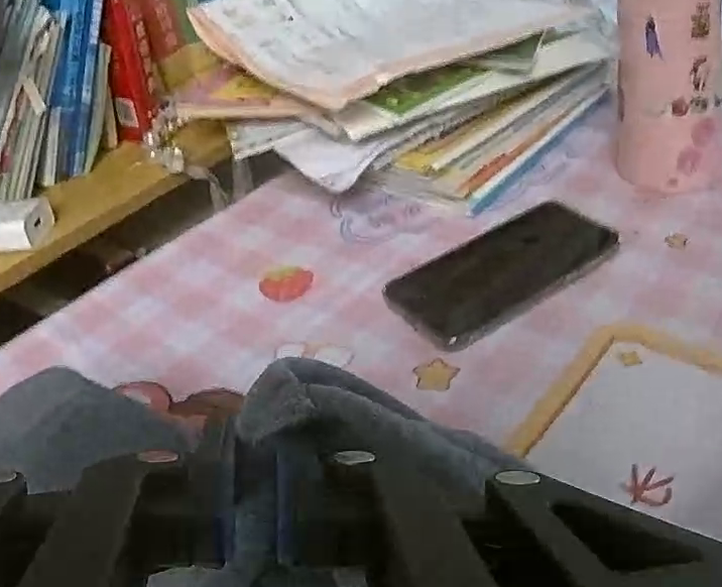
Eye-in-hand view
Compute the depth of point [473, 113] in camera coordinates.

56.8 cm

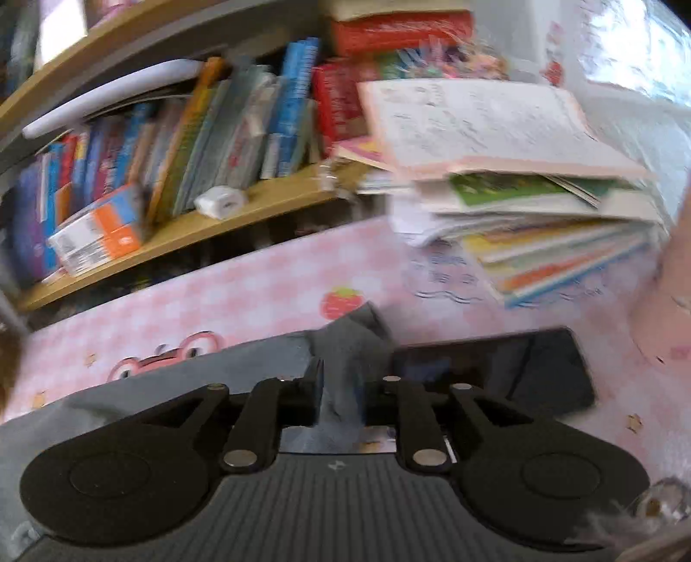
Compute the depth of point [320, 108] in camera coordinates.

37.6 cm

